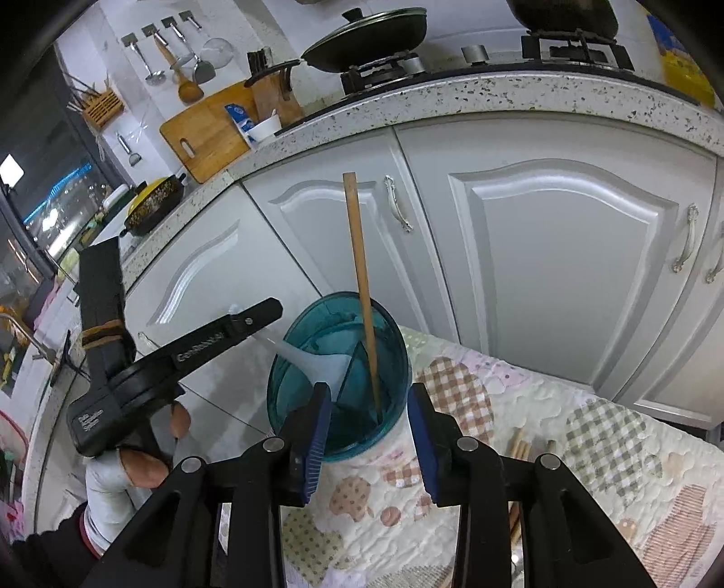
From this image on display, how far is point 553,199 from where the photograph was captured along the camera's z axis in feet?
0.875

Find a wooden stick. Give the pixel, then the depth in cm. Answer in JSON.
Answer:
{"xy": [362, 288], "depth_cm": 19.2}

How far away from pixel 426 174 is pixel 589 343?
42.3 centimetres

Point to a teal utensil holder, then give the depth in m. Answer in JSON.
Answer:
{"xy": [289, 385], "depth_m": 0.230}

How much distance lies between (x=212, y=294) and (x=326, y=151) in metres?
0.432

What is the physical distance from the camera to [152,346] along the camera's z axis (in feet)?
1.639

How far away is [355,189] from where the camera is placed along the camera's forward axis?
0.160m

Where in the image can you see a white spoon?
(316, 361)

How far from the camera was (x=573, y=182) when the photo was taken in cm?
23.1

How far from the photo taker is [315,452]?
0.278 ft

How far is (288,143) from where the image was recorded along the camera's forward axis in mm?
384

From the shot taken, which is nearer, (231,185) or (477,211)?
(477,211)

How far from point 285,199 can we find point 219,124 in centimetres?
51.9

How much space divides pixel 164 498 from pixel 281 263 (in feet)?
2.456

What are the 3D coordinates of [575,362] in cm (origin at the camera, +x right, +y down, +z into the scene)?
(44.5, 8.7, 46.4)

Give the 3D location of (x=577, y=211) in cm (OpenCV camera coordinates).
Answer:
(26.6, -13.8, 25.4)

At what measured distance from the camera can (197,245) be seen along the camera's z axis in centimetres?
54.3

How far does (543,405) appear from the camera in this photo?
0.734 ft

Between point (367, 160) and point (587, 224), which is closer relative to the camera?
point (587, 224)

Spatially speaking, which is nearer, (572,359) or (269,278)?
(572,359)

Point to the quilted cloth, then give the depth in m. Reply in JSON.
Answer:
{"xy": [565, 433], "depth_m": 0.196}
